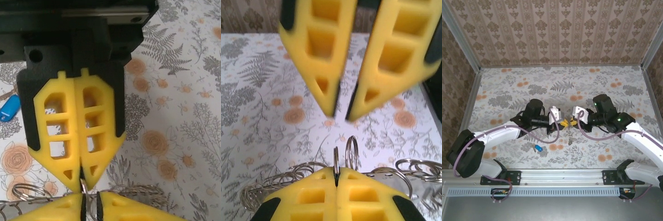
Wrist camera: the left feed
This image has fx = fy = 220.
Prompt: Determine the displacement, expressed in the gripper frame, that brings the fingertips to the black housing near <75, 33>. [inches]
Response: left: 0.3; up: 2.5; forward: 1.6

